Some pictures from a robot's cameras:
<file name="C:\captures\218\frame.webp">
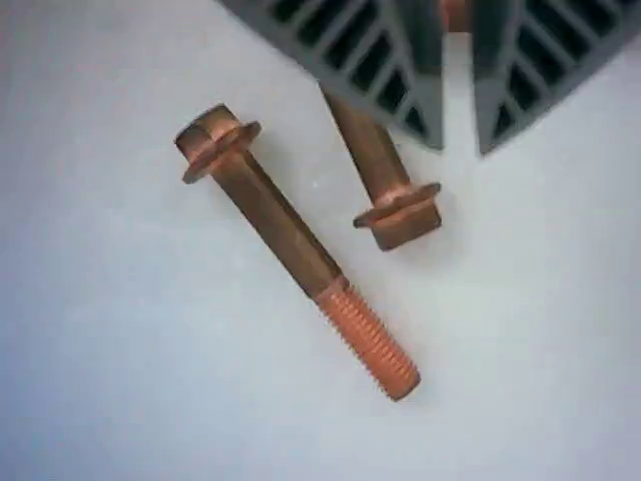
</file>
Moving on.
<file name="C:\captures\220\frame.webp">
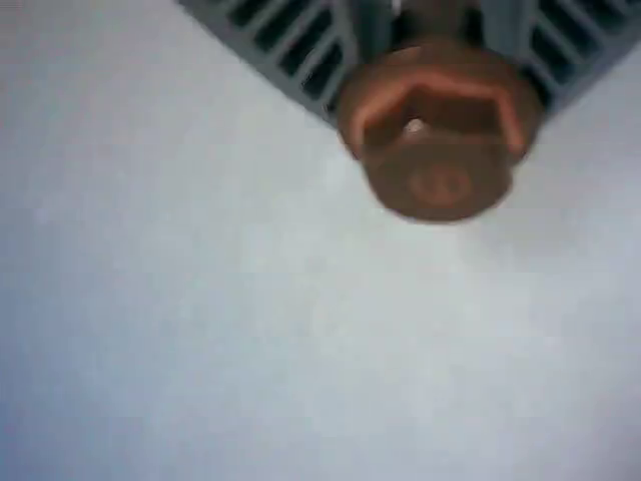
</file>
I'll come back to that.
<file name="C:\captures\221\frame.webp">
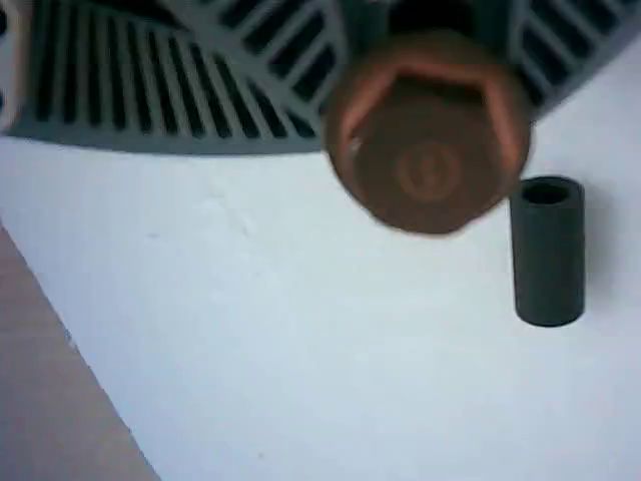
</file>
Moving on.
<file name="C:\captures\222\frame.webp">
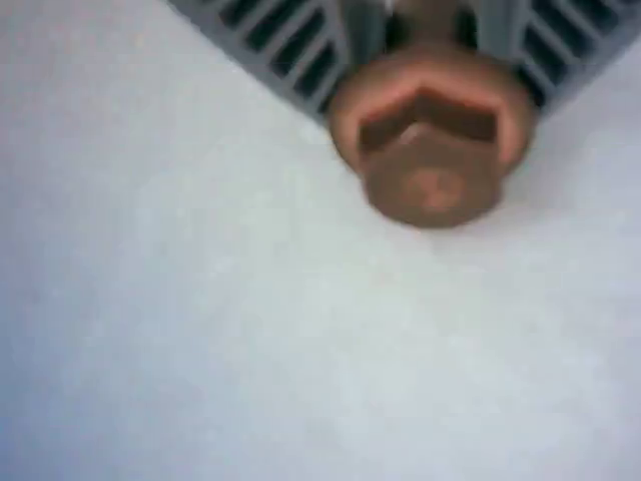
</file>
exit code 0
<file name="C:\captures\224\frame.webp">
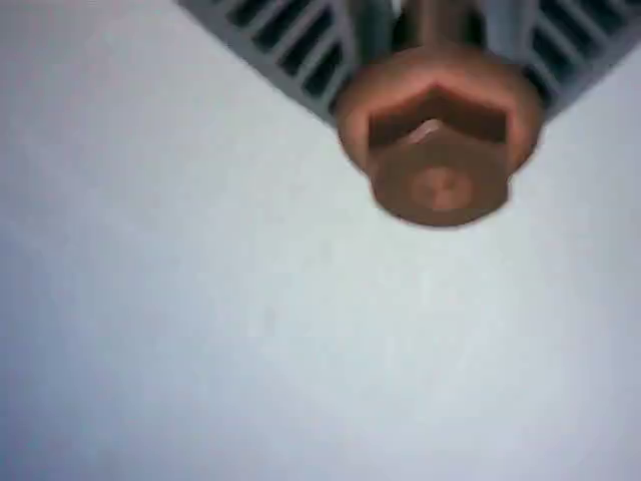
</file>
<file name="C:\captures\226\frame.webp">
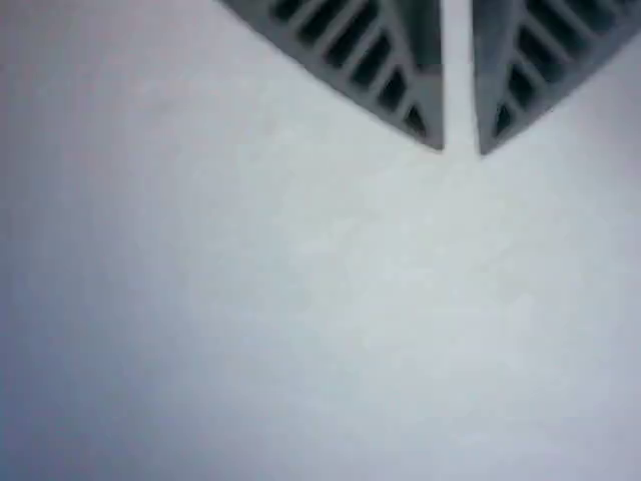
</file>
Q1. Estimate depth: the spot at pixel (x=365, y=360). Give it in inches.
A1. 7.2

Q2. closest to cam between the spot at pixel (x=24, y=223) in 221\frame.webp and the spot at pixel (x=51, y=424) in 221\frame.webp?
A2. spot at pixel (x=51, y=424) in 221\frame.webp

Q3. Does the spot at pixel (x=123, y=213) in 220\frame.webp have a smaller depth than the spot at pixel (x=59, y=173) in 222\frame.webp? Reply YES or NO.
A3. NO

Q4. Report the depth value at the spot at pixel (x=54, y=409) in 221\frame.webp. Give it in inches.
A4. 7.1

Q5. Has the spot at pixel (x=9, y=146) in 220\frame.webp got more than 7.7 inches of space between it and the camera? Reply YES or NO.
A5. NO

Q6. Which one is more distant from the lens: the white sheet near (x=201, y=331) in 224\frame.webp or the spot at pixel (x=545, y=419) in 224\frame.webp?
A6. white sheet near (x=201, y=331) in 224\frame.webp

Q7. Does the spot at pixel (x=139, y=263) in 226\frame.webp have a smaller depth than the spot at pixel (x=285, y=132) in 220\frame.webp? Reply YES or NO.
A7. NO

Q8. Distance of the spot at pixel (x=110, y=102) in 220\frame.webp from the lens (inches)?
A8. 5.8

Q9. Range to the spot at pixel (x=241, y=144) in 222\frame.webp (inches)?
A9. 5.4

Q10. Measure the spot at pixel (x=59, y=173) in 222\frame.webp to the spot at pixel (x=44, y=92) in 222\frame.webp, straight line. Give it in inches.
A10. 0.9

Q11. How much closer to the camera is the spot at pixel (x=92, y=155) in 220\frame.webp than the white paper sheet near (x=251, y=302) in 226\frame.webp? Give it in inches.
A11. 1.5

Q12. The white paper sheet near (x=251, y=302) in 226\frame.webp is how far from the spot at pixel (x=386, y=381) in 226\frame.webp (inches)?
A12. 2.5

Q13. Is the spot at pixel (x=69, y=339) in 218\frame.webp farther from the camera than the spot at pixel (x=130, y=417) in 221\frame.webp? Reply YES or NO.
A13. YES

